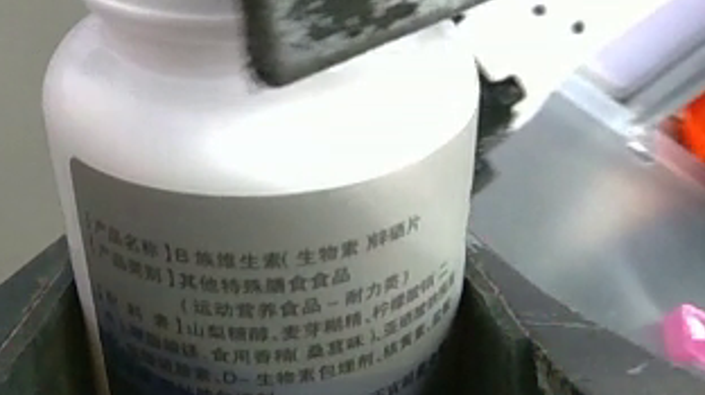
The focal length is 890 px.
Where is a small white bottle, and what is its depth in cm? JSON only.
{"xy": [265, 238], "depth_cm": 8.6}
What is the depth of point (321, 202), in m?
0.08
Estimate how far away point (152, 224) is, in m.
0.09
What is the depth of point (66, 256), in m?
0.12
